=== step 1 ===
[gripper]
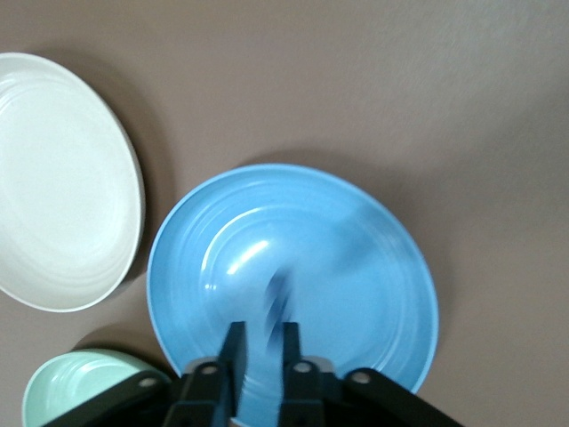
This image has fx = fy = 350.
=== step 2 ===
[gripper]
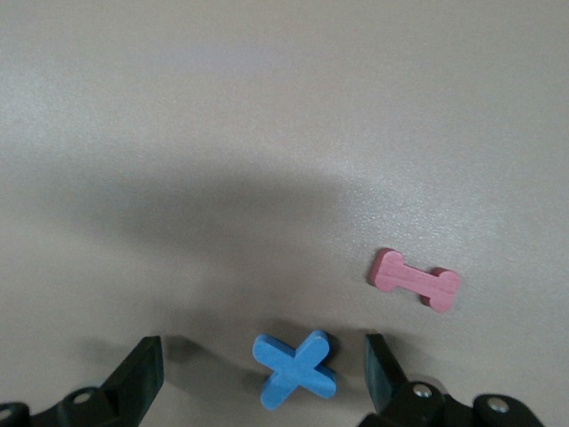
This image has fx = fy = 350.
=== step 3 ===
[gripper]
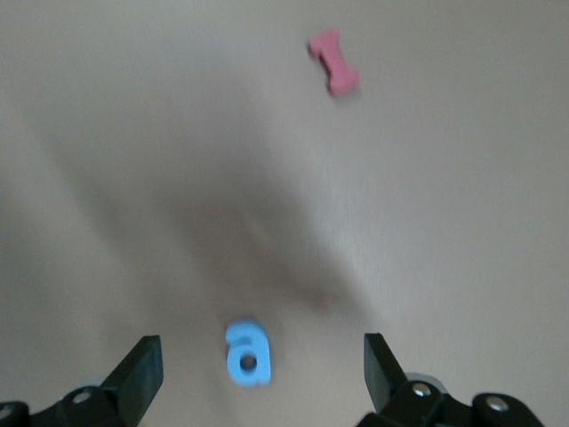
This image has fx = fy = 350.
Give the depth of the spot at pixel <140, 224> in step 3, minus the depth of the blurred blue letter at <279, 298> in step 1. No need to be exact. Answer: -0.06 meters
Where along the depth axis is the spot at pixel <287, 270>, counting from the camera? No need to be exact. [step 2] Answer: 0.15 meters
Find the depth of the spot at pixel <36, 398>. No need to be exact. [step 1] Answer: 0.33 meters
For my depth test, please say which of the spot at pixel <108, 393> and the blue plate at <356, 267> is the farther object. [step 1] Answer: The blue plate at <356, 267>
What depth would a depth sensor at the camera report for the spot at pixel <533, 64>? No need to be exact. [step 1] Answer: 0.19 meters
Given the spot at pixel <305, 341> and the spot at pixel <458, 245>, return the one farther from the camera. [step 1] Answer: The spot at pixel <305, 341>
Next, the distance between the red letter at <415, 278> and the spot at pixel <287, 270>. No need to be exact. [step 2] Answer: 0.05 meters
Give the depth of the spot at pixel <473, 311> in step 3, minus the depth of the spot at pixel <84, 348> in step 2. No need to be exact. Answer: 0.05 meters
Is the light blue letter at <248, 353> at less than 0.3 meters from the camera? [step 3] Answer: Yes
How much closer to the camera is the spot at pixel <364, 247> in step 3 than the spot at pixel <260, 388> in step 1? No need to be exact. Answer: 0.07 meters
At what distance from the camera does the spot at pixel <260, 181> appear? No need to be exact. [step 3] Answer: 0.19 meters
